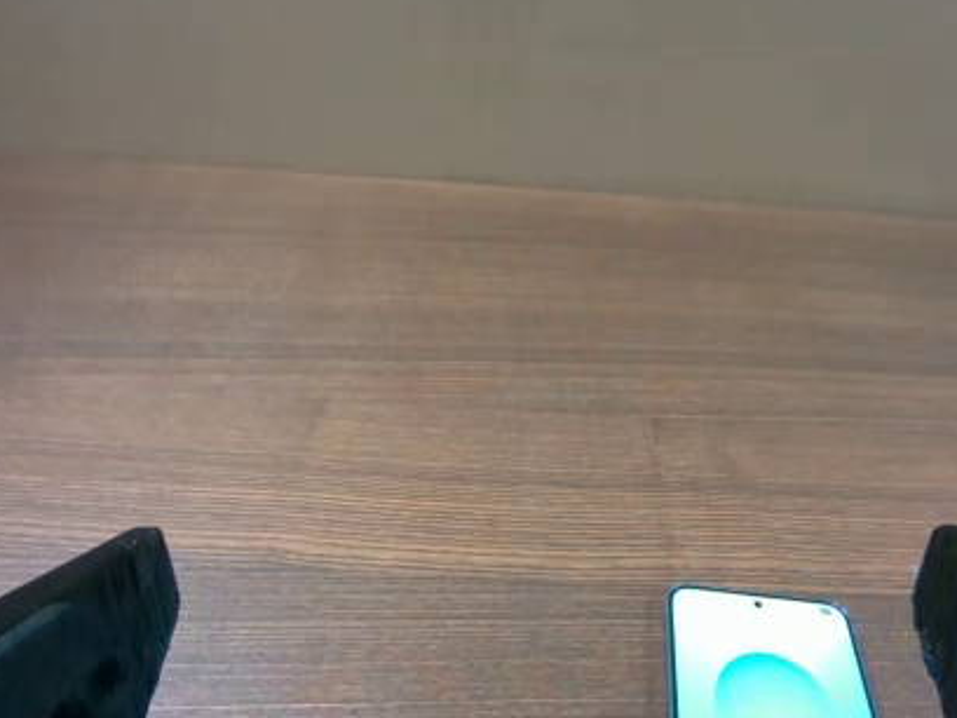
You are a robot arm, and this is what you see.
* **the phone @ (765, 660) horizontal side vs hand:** right
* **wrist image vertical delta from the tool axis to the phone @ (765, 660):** 16.1 centimetres down
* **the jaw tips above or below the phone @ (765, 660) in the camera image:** above
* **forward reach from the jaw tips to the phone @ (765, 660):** 11.3 centimetres
